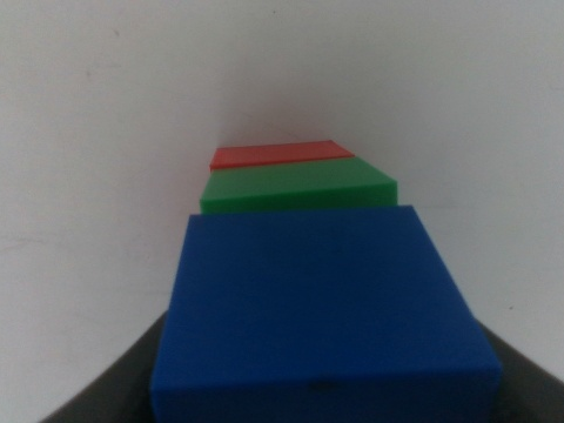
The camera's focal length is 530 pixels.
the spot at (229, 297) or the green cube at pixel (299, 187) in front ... the spot at (229, 297)
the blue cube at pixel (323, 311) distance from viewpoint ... 10.6 centimeters
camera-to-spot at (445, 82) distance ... 23.4 centimeters
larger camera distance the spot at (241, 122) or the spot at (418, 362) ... the spot at (241, 122)
